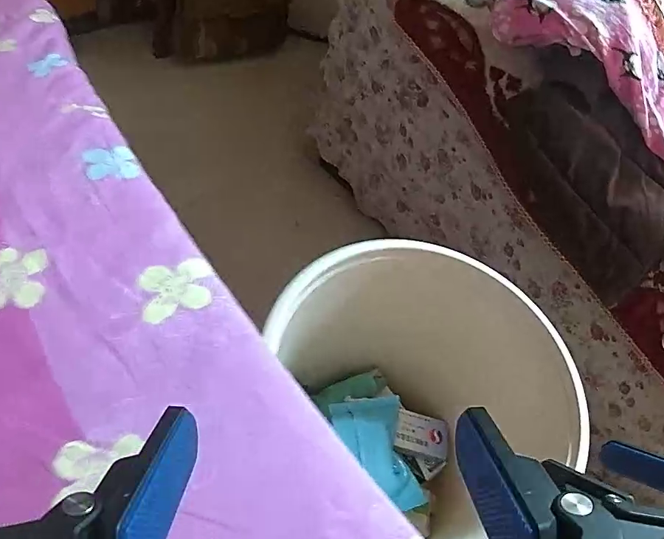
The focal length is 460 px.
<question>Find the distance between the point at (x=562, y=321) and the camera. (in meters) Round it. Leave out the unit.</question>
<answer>0.59</answer>
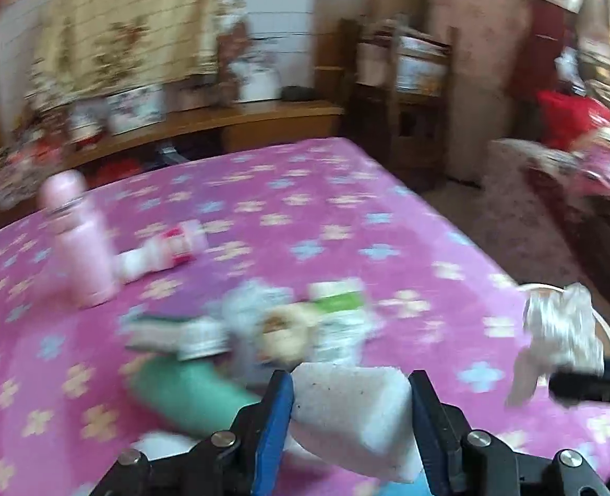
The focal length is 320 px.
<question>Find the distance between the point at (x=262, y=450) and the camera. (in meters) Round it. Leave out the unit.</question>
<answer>0.07</answer>
